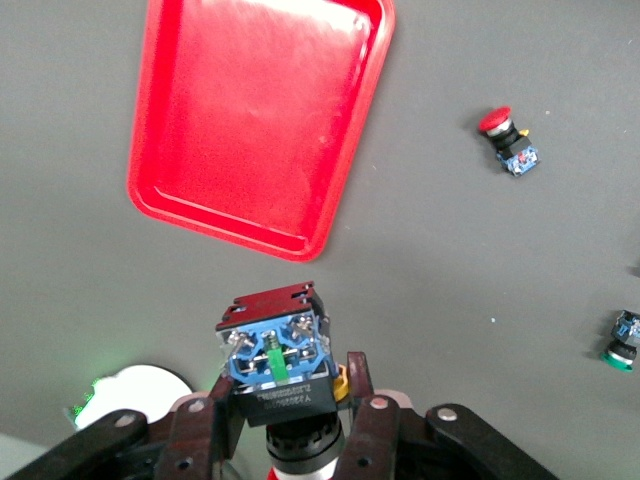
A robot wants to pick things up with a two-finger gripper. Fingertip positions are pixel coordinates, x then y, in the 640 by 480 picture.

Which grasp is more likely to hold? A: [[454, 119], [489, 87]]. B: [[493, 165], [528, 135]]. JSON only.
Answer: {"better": "B", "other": "misses"}

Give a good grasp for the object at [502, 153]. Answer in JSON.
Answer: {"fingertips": [[485, 157], [527, 126]]}

